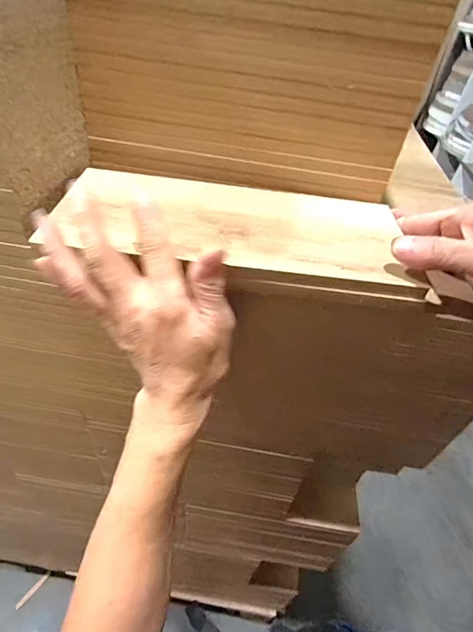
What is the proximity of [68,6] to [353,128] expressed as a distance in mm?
256

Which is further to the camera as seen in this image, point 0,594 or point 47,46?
point 0,594

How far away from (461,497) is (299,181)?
193.0 centimetres

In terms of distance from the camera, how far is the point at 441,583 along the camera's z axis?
1.448 metres

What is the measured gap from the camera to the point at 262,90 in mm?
328

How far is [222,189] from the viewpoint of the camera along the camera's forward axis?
1.204 ft

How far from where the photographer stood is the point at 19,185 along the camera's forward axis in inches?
11.15

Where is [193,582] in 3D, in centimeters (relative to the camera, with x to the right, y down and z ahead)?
(-14.3, 88.4, 124.7)

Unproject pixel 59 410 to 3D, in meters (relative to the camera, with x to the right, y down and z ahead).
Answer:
(-0.232, 0.124, 0.494)

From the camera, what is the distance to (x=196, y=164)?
385 mm

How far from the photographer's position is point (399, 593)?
4.698ft

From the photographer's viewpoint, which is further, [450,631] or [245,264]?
[450,631]

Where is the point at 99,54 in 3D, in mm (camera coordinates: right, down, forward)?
(-119, -226, 325)

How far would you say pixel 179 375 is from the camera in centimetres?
26.6

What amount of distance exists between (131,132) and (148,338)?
227mm

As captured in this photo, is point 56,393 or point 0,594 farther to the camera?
point 0,594

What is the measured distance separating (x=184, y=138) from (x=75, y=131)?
10.1 cm

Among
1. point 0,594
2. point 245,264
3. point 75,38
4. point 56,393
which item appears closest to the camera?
point 245,264

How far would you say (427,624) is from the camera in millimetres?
1382

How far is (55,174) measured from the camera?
32.9cm

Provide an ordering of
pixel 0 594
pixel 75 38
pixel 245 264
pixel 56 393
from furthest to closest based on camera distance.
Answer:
pixel 0 594 > pixel 56 393 > pixel 75 38 > pixel 245 264

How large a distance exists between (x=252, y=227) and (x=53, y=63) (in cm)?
20.7

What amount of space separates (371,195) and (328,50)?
0.134m
